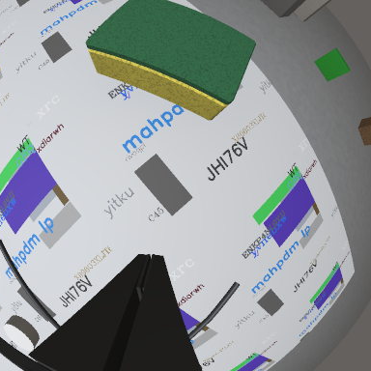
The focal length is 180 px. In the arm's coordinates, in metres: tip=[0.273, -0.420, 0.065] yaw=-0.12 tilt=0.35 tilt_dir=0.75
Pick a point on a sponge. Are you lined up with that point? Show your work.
Sponge: pixel (173, 54)
Going straight down, the gripper lands at: (151, 248)
Error right in the picture ≈ 0.008 m
Error up in the picture ≈ 0.112 m
Picture right, in the arm's axes = (cos(yaw), sin(yaw)) = (cos(-0.12), sin(-0.12)) = (0.993, -0.120)
Picture up, in the arm's axes = (-sin(yaw), cos(yaw)) = (0.120, 0.993)
Move = error right × picture right + error up × picture up = 0.008 × (0.993, -0.120) + 0.112 × (0.120, 0.993) = (0.021, 0.110) m
New position = tip + move = (0.273, -0.420) + (0.021, 0.110) = (0.294, -0.310) m
Distance to move = √(0.021² + 0.110²) = 0.112 m
Lined up (within 0.02 m)? 0.112 ≥ 0.02, so no
